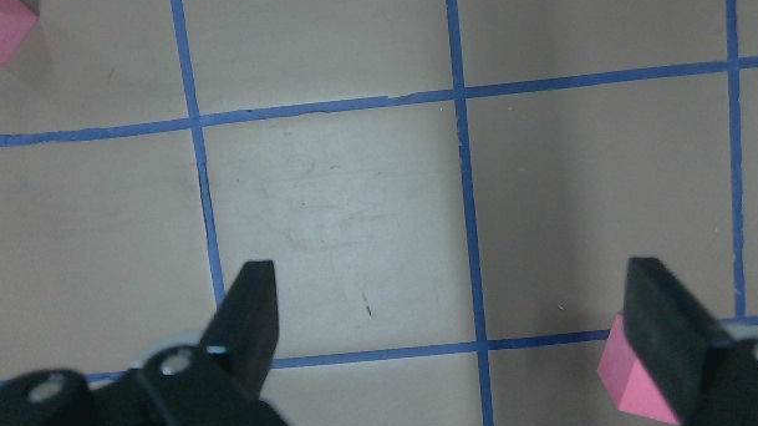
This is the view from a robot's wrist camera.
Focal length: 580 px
What move do the gripper fingers need, in their own frame, to reach the pink cube seen at (635, 392)? In centimeters, please.
Answer:
17.1 cm right, then 24.4 cm down, then 28.4 cm forward
